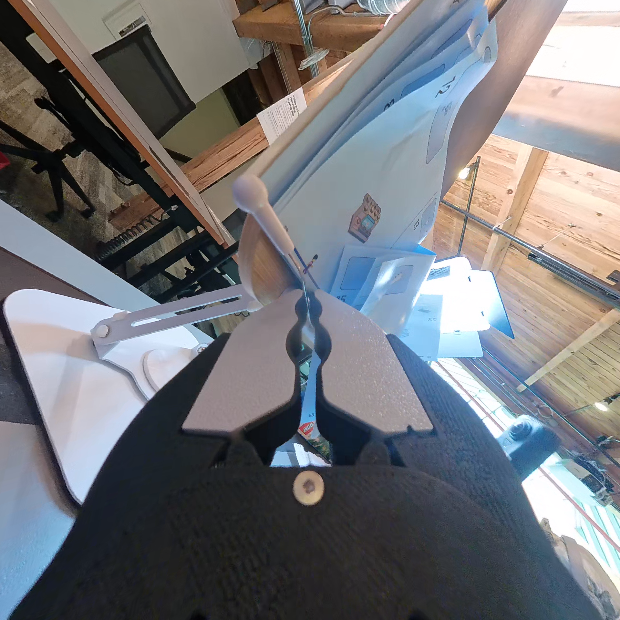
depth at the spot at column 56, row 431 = 6 inches
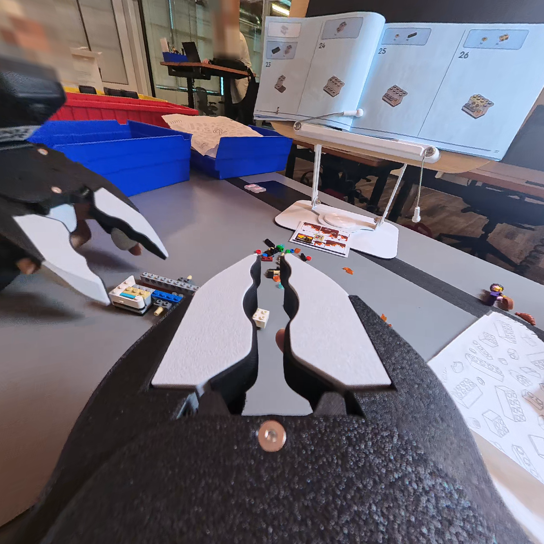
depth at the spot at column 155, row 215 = 16 inches
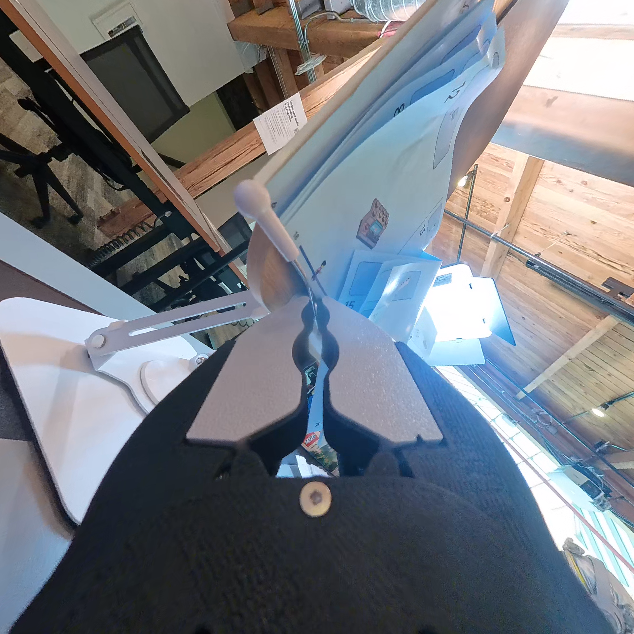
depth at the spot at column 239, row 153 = 86 inches
